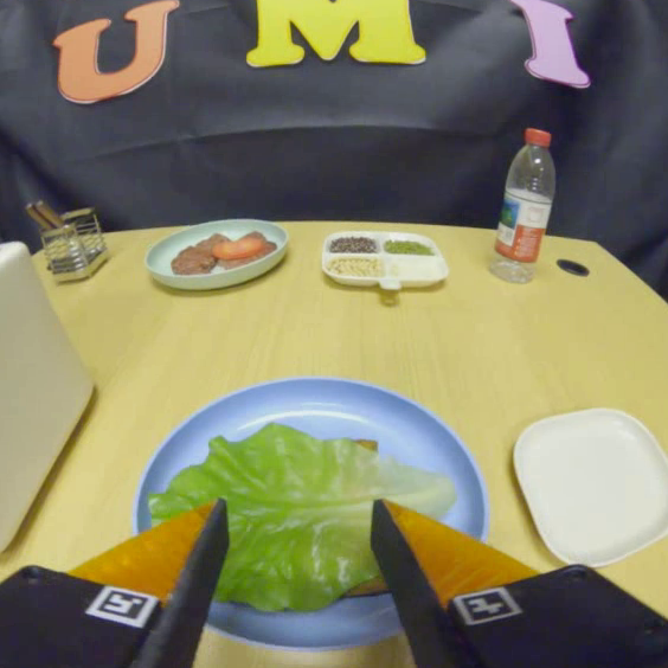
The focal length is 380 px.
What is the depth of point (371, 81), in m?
0.570
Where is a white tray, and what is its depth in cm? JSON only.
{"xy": [411, 271], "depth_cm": 45.8}
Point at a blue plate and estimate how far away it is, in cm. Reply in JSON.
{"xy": [336, 408], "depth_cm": 27.2}
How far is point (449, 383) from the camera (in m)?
0.312
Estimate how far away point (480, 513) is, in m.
0.177
